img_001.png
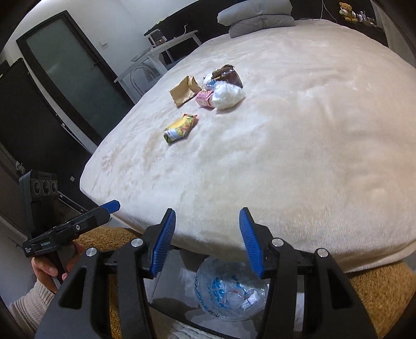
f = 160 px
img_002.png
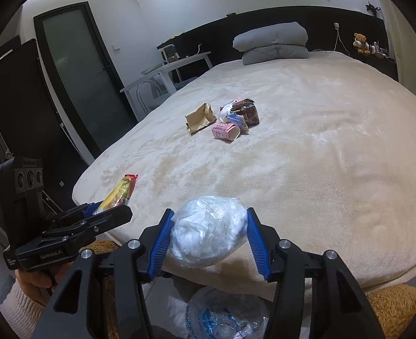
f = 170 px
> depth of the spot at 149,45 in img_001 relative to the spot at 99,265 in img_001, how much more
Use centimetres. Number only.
156.2
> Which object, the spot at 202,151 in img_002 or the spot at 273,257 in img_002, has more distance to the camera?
spot at 202,151 in img_002
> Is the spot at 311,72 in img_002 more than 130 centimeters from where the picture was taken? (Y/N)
N
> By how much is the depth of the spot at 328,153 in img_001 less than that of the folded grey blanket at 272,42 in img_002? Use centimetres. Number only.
88.4
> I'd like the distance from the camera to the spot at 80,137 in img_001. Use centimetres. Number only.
102.7
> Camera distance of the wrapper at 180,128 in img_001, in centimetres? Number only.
26.9
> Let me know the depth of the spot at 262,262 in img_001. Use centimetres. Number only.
6.5
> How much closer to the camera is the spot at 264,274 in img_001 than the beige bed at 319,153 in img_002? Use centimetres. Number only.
16.0
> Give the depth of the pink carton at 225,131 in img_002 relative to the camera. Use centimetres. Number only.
32.2
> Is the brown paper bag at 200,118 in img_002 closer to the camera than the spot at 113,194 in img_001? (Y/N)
N
